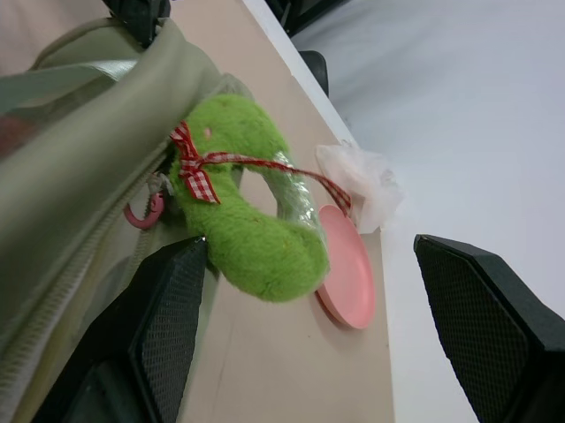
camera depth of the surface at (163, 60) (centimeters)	11
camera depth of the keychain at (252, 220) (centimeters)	11
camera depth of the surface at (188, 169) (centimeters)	11
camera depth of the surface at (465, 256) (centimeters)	8
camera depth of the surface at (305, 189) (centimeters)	13
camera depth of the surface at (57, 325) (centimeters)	9
